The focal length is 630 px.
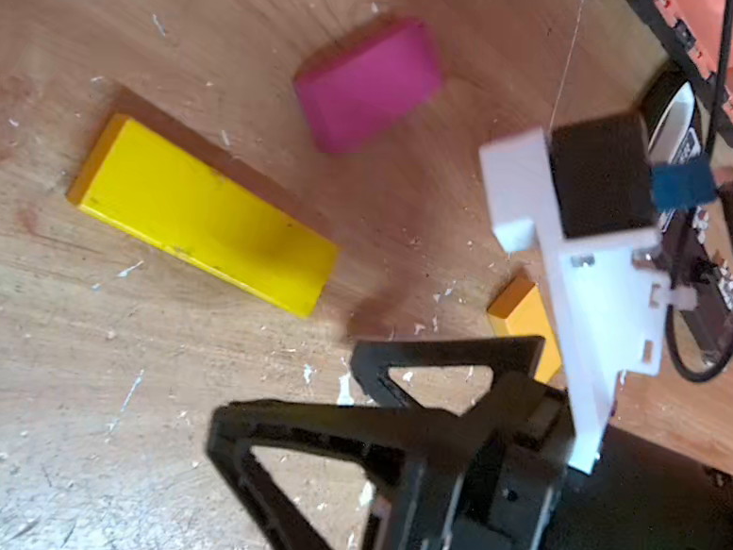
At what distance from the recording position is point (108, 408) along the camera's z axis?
23.2 cm

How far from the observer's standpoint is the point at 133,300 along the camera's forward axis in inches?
9.04

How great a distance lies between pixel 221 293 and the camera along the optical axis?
0.25 m

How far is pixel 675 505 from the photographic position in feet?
0.55

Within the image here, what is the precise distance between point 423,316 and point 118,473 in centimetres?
14.3

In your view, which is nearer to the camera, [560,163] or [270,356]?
[560,163]

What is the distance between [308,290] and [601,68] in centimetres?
22.9

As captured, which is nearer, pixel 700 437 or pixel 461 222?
pixel 461 222

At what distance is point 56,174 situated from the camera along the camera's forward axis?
0.681ft

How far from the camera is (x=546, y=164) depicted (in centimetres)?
17.7

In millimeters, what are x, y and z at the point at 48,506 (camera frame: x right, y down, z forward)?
(-101, 70, 227)

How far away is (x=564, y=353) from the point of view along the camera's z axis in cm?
17.4

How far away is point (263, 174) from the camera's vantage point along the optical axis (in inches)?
9.75

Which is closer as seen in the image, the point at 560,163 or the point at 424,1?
the point at 560,163

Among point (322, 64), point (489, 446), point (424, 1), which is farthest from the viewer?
point (424, 1)

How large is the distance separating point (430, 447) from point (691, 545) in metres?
0.08

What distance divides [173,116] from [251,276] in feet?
0.19

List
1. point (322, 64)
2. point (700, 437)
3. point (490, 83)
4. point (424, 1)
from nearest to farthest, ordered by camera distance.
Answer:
point (322, 64) → point (424, 1) → point (490, 83) → point (700, 437)

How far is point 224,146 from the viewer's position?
237 mm

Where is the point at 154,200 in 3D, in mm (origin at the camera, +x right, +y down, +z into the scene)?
(-65, -23, 212)

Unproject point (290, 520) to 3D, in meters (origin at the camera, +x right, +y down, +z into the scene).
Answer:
(-0.021, 0.067, 0.194)

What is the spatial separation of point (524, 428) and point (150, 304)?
0.14 meters

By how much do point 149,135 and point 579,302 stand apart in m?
0.14
